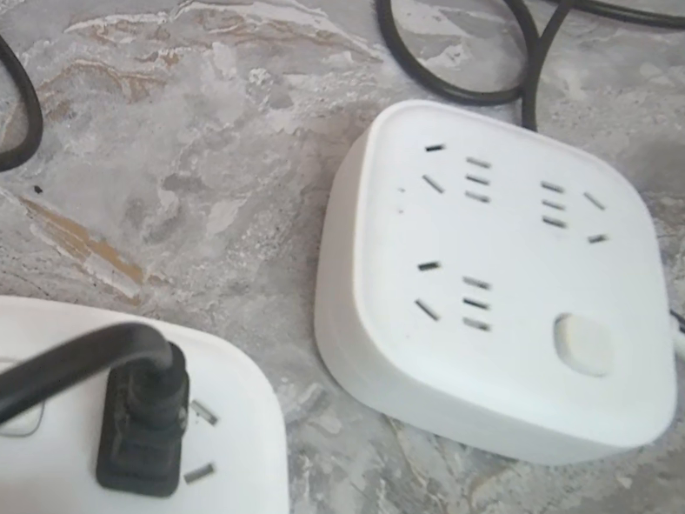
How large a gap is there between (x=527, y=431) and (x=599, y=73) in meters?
0.18

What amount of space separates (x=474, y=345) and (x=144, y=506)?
0.316 ft

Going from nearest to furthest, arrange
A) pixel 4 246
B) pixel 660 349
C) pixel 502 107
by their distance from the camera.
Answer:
pixel 4 246 → pixel 660 349 → pixel 502 107

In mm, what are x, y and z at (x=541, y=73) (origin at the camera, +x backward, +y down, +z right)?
(-277, -67, 71)

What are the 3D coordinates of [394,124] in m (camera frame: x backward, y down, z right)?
(-0.200, -0.038, 0.013)

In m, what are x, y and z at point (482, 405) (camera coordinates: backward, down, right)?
(-0.169, 0.036, 0.033)

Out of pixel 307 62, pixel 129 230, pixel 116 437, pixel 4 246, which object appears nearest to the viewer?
pixel 116 437

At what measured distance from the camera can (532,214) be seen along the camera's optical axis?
205 mm

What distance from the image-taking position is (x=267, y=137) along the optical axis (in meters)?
0.22

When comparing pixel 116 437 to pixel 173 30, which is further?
pixel 173 30

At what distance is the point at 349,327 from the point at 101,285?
7.3cm

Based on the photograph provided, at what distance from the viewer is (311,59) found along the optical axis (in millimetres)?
243

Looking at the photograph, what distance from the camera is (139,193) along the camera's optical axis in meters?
0.18

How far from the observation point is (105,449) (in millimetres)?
113

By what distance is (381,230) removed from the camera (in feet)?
0.58

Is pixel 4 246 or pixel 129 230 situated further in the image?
pixel 129 230

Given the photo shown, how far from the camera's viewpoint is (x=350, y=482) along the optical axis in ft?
0.57

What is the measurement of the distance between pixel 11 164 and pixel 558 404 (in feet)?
0.55

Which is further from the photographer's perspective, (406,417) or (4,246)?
(406,417)

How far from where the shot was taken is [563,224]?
8.19 inches

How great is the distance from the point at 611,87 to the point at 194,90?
0.603 feet

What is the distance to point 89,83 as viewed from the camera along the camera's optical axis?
194 millimetres

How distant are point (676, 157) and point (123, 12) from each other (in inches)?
9.03
